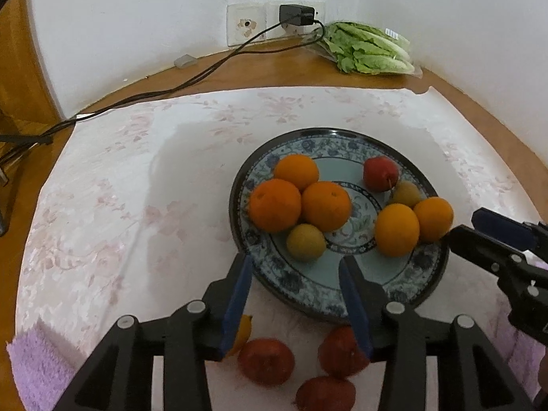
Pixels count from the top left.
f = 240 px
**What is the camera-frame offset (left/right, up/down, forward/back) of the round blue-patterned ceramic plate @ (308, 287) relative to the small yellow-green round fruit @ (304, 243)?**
right: 0.3 cm; down: 2.9 cm; back: 0.3 cm

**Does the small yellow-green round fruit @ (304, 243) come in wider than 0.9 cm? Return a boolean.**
true

